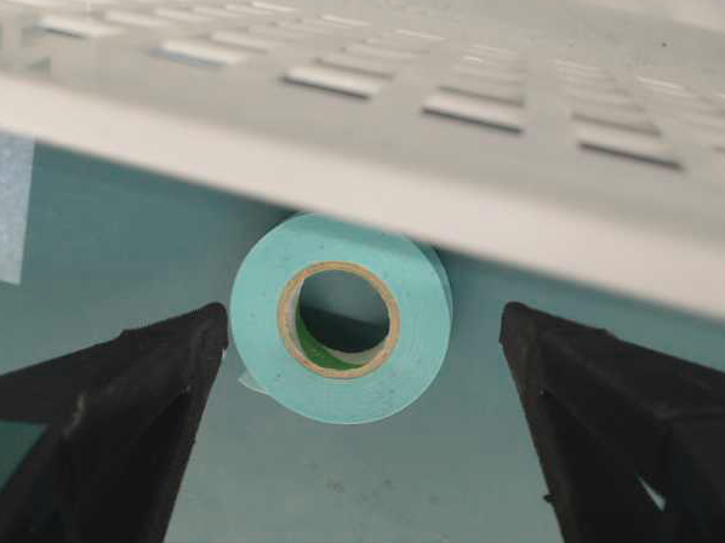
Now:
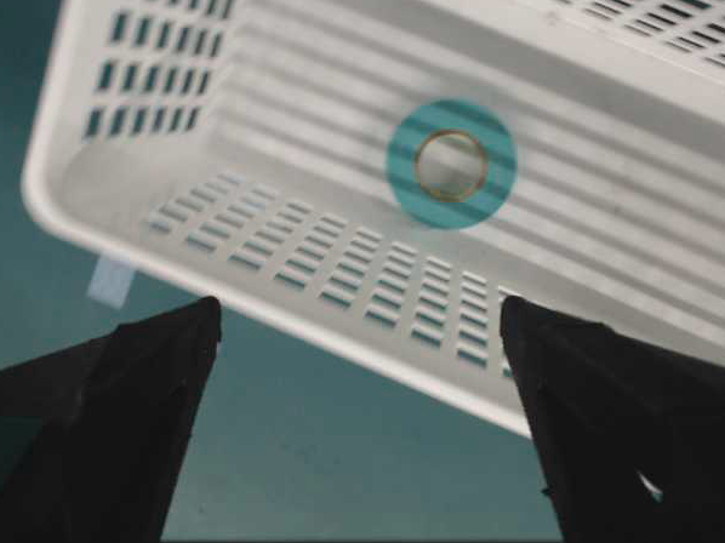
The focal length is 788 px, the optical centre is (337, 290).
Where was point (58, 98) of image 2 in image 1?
out of view
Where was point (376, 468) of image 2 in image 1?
[508, 497]
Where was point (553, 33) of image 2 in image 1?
out of view
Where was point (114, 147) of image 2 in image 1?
out of view
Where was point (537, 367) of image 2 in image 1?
on the gripper
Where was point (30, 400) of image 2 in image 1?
on the gripper
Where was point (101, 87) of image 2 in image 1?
out of view
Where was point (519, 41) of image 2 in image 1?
out of view
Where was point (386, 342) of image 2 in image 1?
[498, 157]
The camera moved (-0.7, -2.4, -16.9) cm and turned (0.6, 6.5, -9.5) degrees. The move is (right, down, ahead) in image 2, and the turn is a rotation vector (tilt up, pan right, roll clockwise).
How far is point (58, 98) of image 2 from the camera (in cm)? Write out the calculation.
Same point in image 1: out of view, so can't triangulate
Depth by eye: about 22.2 cm
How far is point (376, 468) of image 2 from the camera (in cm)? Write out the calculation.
Same point in image 1: (508, 497)
Lens distortion: small
With the camera's turn undone = (508, 497) rotated by (-0.6, -6.5, 9.5) degrees = (381, 520)
Disparity in y = 520 - 468 = 52 px
Pixels from centre = 520 - 290 = 230 px
Depth = (focal length * move down - pixels from centre * move ahead) / disparity = (788 * (-2.4) - 230 * (-16.9)) / 52 = (-1891.2 - (-3887)) / 52 = 1995.8 / 52 = 38.4 cm
